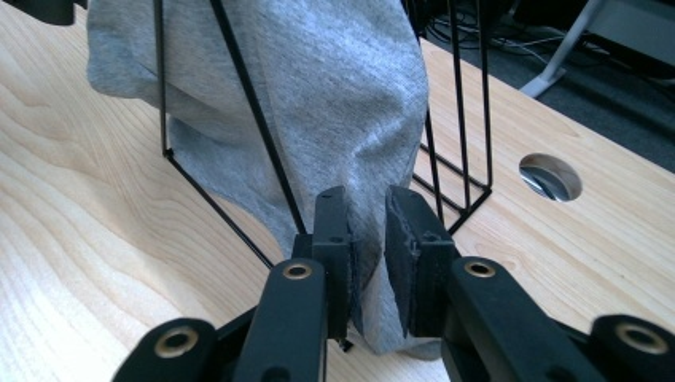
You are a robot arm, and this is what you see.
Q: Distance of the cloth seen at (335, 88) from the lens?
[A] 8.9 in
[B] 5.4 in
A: B
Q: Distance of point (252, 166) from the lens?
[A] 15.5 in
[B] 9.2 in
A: B
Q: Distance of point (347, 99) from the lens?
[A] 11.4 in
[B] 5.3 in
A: B
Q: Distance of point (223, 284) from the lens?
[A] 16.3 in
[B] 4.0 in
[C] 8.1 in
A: C
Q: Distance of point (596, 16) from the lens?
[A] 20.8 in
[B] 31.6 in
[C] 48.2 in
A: C
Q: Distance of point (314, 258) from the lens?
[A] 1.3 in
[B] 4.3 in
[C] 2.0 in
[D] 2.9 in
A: D
